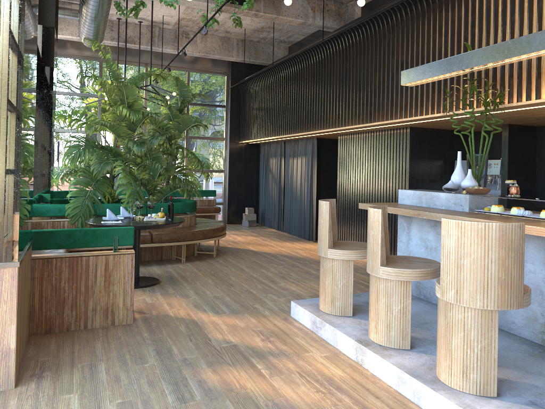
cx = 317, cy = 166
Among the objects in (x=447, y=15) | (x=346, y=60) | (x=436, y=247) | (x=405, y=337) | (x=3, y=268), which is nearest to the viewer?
(x=3, y=268)

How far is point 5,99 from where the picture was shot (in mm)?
2883

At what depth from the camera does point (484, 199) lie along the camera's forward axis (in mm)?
3969

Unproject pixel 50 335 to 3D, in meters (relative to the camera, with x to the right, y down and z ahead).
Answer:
(-2.17, 1.37, 3.83)

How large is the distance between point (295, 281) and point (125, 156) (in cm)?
357

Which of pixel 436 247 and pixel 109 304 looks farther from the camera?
pixel 436 247

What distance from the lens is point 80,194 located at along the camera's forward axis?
6466mm

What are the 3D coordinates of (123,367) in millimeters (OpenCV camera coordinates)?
(-1332, 1380, 3254)

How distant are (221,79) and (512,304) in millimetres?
10333

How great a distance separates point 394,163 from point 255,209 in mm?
5886

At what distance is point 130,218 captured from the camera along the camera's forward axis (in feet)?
19.0

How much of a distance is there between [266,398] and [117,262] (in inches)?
78.0

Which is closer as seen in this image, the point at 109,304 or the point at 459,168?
the point at 109,304

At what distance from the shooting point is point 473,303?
263cm

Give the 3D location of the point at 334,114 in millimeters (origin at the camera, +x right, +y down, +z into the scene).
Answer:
(269, -829, 7548)

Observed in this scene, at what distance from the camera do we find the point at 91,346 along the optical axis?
3604 mm

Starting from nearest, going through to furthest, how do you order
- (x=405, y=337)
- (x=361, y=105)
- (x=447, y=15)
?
1. (x=405, y=337)
2. (x=447, y=15)
3. (x=361, y=105)

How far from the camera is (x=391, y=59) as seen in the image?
6209 millimetres

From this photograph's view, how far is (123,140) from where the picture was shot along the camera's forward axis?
713cm

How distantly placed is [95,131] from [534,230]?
677 centimetres

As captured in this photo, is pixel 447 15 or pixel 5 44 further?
pixel 447 15

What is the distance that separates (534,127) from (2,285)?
19.5 feet

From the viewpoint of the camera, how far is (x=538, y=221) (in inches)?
134
